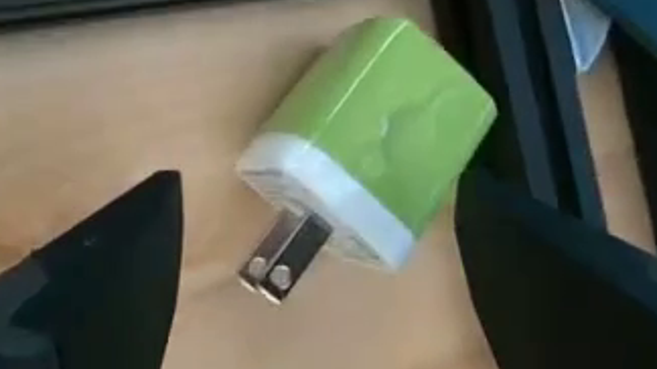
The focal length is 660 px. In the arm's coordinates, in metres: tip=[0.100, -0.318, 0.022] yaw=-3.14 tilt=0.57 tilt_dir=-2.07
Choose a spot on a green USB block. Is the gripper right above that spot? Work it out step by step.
Green USB block: pixel (353, 161)
Where the gripper would land: (314, 198)
Offset right in the picture ≈ 0.007 m
Offset up in the picture ≈ 0.006 m
Picture right, in the arm's axes = (cos(yaw), sin(yaw)) = (cos(-3.14), sin(-3.14)) = (-1.000, -0.002)
Picture up, in the arm's axes = (-sin(yaw), cos(yaw)) = (0.002, -1.000)
Move = offset right · picture right + offset up · picture up = 0.007 · (-1.000, -0.002) + 0.006 · (0.002, -1.000) = (-0.007, -0.006) m
New position = tip + move = (0.100, -0.318) + (-0.007, -0.006) = (0.093, -0.324) m
Distance to move = √((-0.007)² + (-0.006)²) = 0.009 m
Lined up (within 0.02 m)? 0.009 < 0.02, so yes
